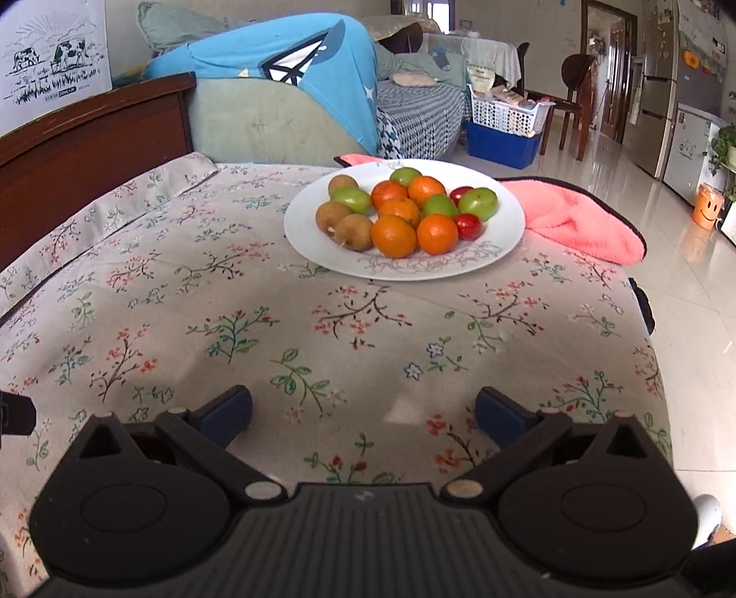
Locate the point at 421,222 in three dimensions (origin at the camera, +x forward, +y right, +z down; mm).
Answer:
(231, 41, -61)

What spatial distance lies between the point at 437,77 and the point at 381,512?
1.971m

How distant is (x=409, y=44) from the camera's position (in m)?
1.608

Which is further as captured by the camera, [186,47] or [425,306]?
[186,47]

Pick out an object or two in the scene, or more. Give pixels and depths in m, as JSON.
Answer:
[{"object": "floral tablecloth", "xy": [258, 322], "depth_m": 0.195}]

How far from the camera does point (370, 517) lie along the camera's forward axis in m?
0.049

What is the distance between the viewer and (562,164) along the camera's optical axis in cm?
171.4

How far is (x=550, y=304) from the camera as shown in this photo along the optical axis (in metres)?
0.209

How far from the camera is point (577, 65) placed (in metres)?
1.523

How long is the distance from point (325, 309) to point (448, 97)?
1390 mm

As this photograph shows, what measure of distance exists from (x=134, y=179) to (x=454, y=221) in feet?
1.359

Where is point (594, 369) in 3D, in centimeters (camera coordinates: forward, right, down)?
(16.3, 13.4, 3.5)

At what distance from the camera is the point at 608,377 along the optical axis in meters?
0.157

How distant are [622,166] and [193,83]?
2995 millimetres

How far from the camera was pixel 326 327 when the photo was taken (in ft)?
0.628

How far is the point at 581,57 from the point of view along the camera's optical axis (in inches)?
58.69

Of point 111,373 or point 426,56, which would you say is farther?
point 426,56

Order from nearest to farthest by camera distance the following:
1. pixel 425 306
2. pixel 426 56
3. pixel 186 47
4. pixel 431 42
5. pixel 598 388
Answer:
pixel 598 388
pixel 425 306
pixel 186 47
pixel 426 56
pixel 431 42
